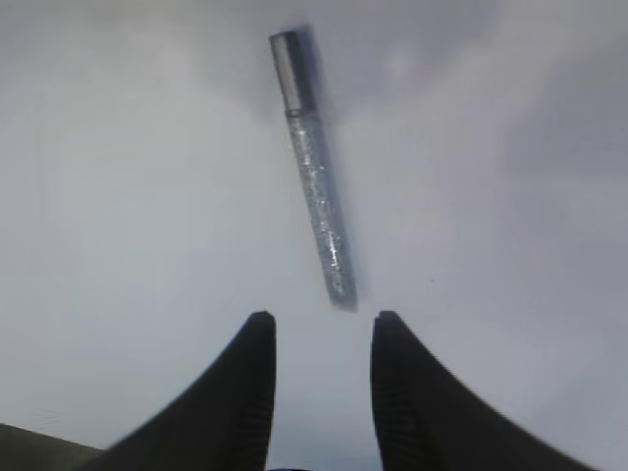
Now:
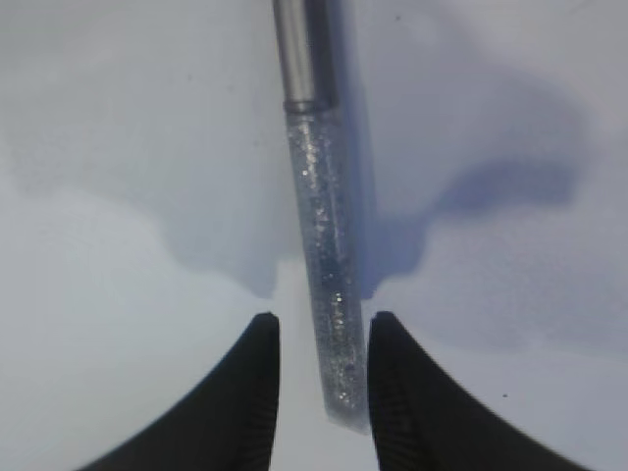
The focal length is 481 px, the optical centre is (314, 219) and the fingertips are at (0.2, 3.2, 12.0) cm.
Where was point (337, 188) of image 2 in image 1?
[319, 157]
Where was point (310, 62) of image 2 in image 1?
[296, 85]
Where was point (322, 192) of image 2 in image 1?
[312, 161]
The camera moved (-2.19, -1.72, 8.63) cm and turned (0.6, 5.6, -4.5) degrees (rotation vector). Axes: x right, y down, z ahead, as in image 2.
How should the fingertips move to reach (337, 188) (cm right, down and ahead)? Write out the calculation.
Same point in image 1: (319, 157)
Lens distortion: small
Without the rotation = (319, 157) rotated by (-0.6, -5.6, 4.5) degrees = (277, 161)
Shift in x = 277 - 337 = -60 px
Pixels from centre = 277 - 314 = -37 px
Depth = (focal length * move right - pixels from centre * move ahead) / shift = (481 * (-2.19) - (-37) * 8.63) / (-60) = (-1053.39 - (-319.31)) / (-60) = -734.08 / (-60) = 12.2 cm
Right of the camera = (x - centre x) * depth / focal length = (337 - 314) * 12.2 / 481 = 0.6 cm
Down from the camera = (y - centre y) * depth / focal length = (188 - 219) * 12.2 / 481 = -0.8 cm
Offset = (right, down, depth) - fingertips = (0.6, -0.8, 12.2) - (0.2, 3.2, 12.0) = (0.4, -4.0, 0.2) cm
If I closed now, would that point be between the fingertips? no
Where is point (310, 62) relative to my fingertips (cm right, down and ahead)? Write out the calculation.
Same point in image 1: (296, 85)
Lens distortion: small
Without the rotation = (296, 85) rotated by (-0.6, -5.6, 4.5) degrees = (259, 87)
Shift in x = 259 - 310 = -51 px
Pixels from centre = 259 - 314 = -55 px
Depth = (focal length * move right - pixels from centre * move ahead) / shift = (481 * (-2.19) - (-55) * 8.63) / (-51) = (-1053.39 - (-474.65)) / (-51) = -578.74 / (-51) = 11.3 cm
Right of the camera = (x - centre x) * depth / focal length = (310 - 314) * 11.3 / 481 = -0.1 cm
Down from the camera = (y - centre y) * depth / focal length = (62 - 219) * 11.3 / 481 = -3.7 cm
Offset = (right, down, depth) - fingertips = (-0.1, -3.7, 11.3) - (0.2, 3.2, 12.0) = (-0.3, -6.9, -0.7) cm
If I closed now, would that point be between the fingertips? no
